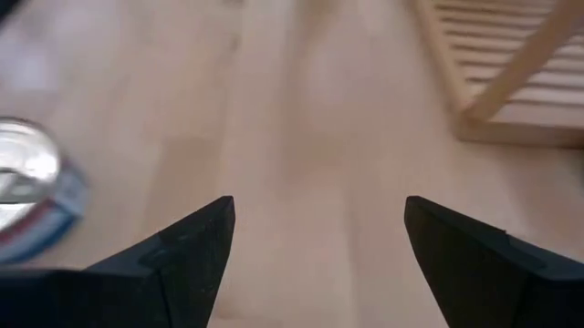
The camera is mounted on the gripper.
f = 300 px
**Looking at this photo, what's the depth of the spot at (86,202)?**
20.0 centimetres

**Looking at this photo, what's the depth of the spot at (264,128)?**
24.8 centimetres

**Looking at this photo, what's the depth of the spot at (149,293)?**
5.3 centimetres

